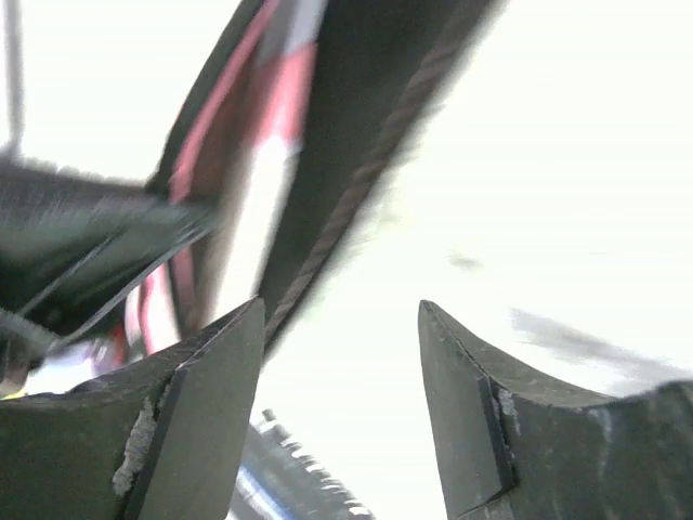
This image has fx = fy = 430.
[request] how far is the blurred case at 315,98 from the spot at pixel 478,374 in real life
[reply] 16.6 centimetres
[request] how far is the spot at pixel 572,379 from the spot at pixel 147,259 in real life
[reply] 18.4 centimetres
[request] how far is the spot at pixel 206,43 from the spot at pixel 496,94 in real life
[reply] 19.3 centimetres
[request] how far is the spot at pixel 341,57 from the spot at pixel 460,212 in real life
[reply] 9.0 centimetres
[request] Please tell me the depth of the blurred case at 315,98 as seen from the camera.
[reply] 20.7 centimetres
